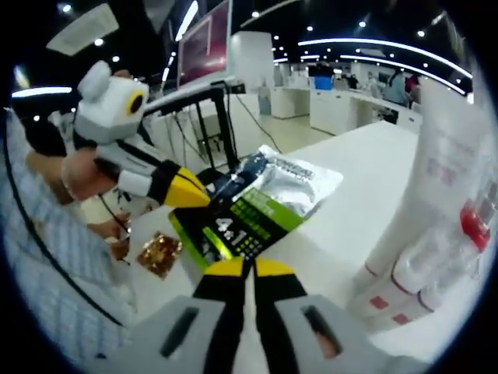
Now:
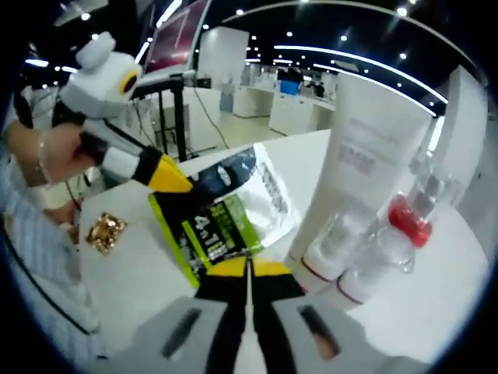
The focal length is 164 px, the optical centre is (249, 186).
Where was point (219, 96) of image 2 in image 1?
[256, 100]
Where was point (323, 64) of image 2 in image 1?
[349, 54]
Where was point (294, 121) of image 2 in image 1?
[334, 117]
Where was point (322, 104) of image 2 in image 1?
[359, 95]
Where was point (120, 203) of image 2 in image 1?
hidden
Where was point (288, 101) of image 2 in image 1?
[324, 97]
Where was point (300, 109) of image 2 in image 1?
[338, 104]
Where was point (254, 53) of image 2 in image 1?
[280, 53]
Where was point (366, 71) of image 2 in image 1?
[391, 55]
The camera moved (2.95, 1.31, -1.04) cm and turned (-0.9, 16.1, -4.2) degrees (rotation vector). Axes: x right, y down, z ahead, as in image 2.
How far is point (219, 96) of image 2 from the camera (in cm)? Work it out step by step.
Same point in image 1: (256, 100)
Lens distortion: too large to triangulate
Depth by eye ≈ 167.6 cm
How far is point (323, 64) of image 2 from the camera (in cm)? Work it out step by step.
Same point in image 1: (349, 54)
Lens distortion: too large to triangulate
Depth by eye ≈ 355.2 cm
